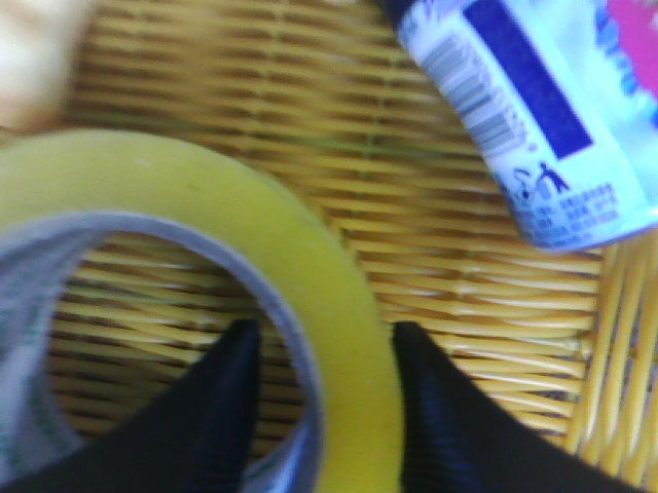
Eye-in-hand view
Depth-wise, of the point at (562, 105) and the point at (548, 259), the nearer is the point at (562, 105).
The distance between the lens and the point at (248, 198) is 9 cm.
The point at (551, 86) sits 10 cm from the camera.
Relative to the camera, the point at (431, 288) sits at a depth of 14 cm.
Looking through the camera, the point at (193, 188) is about 9 cm away.
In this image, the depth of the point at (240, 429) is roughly 10 cm.
